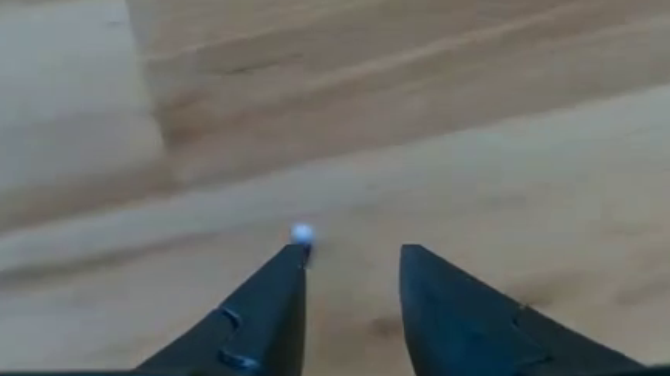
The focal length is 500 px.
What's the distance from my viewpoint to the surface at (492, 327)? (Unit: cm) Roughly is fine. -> Approximately 7 centimetres
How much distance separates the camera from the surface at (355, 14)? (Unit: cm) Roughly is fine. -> Approximately 11 centimetres
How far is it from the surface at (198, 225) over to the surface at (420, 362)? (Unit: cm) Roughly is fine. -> Approximately 6 centimetres
